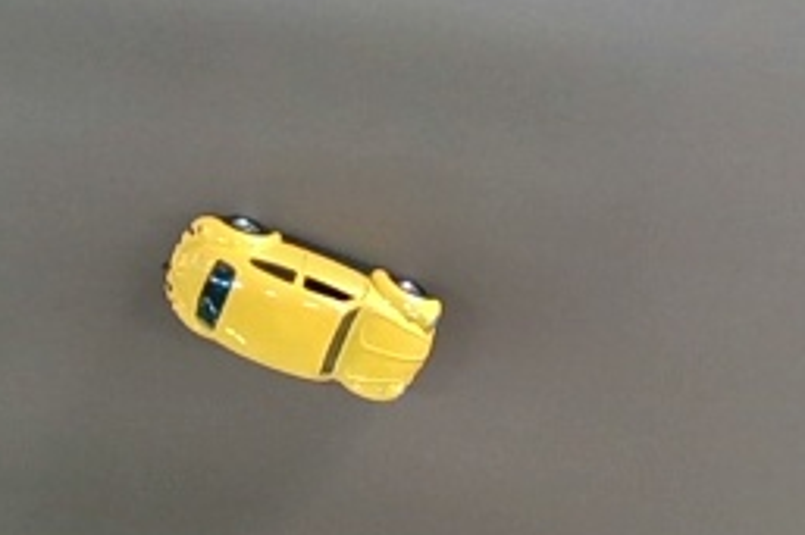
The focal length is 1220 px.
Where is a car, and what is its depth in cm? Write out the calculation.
Location: (305, 308)
Edge pixels: (167, 261), (426, 355)
Size in pixels = √((426 - 167)² + (355 - 261)²) = 276 px
Physical size ≈ 10.6 cm
Depth = focal length × physical size / size in pixels = 1220 × 10.6 / 276 = 46.9 cm
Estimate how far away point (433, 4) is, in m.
0.46
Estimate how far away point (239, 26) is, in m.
0.46
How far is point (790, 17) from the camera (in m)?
0.46
